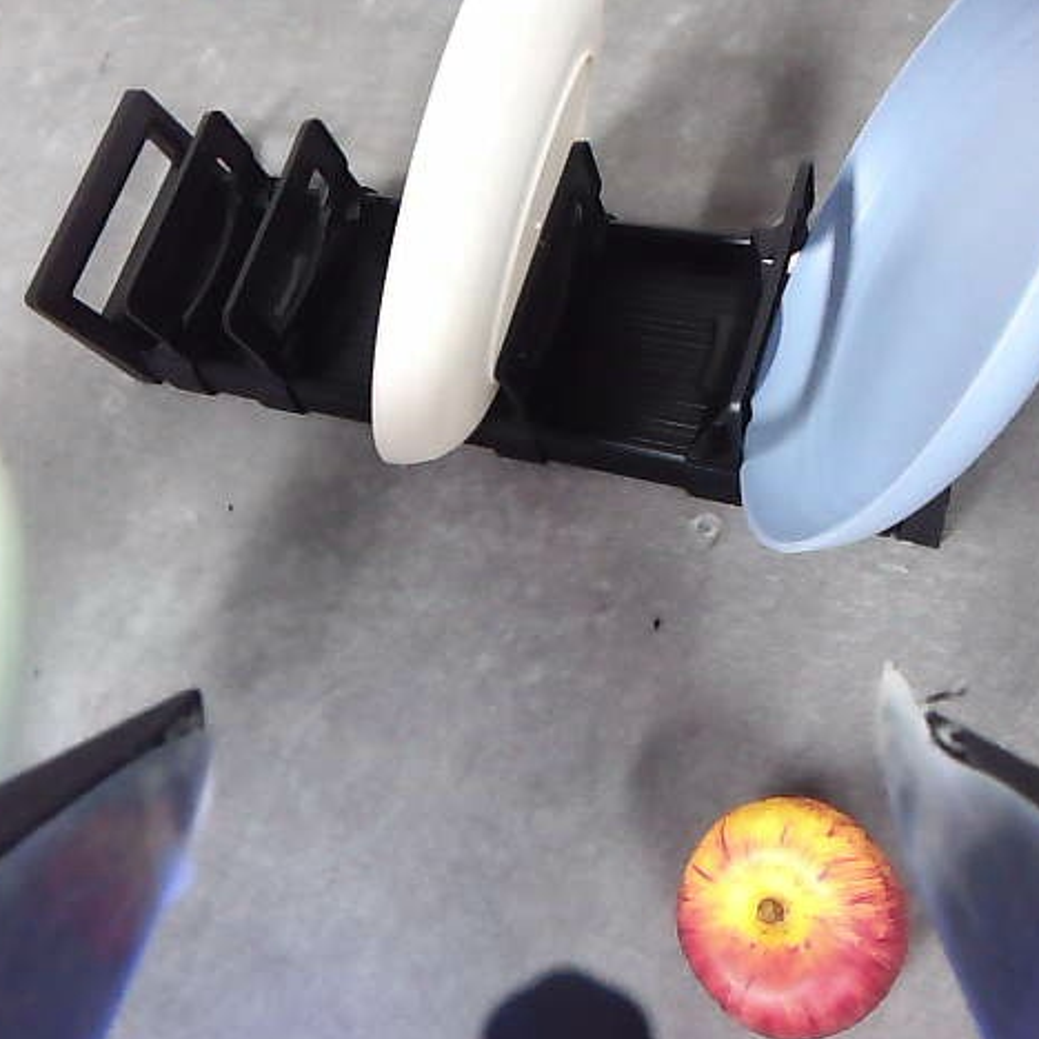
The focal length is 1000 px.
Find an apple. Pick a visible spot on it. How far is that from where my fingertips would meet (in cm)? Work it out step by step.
Where the fingertips would meet: pixel (551, 718), depth ≈ 13.4 cm
Apple: pixel (793, 926), depth ≈ 29.8 cm
Ahead = object depth - fingertip depth = 29.8 - 13.4 = 16.4 cm
Right of the fingertips ≈ 7.2 cm
Down from the fingertips ≈ 9.4 cm
Straight-line distance = √(ahead² + right² + down²) = √(16.4² + 7.2² + 9.4²) = 20.2 cm
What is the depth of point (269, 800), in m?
0.422
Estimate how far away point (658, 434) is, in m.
0.419
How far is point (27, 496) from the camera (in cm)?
51.4
